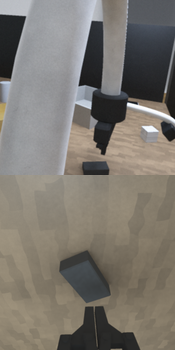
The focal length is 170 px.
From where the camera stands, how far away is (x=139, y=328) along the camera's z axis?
272mm

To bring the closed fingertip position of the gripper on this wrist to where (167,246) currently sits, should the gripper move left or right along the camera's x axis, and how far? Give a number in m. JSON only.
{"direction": "right", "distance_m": 0.072}

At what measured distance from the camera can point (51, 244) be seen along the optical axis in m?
0.154

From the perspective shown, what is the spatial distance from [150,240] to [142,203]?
0.038m

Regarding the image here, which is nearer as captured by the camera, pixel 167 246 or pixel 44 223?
pixel 44 223

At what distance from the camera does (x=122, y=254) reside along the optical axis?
0.545 ft

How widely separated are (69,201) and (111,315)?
0.175 m

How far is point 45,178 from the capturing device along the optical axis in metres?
0.116

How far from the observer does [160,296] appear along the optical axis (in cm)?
21.6

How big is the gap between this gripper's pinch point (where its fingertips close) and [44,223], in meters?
0.081

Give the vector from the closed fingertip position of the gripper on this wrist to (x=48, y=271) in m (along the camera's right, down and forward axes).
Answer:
(-0.046, -0.028, 0.045)

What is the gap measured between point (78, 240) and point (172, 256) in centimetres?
9.7

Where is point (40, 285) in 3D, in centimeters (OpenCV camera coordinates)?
(-5.4, 2.7, 19.1)

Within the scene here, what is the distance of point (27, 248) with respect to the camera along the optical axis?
0.155 metres

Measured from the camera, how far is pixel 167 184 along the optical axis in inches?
4.88

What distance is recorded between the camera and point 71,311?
230mm

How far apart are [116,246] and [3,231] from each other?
0.336ft

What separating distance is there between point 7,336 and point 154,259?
0.830 feet

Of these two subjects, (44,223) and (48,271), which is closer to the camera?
(44,223)

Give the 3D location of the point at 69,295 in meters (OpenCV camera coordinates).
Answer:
(-0.022, 0.041, 0.206)

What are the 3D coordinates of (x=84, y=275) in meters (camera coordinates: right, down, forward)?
(-0.003, 0.012, 0.159)

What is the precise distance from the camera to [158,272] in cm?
18.7

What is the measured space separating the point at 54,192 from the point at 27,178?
0.020 meters
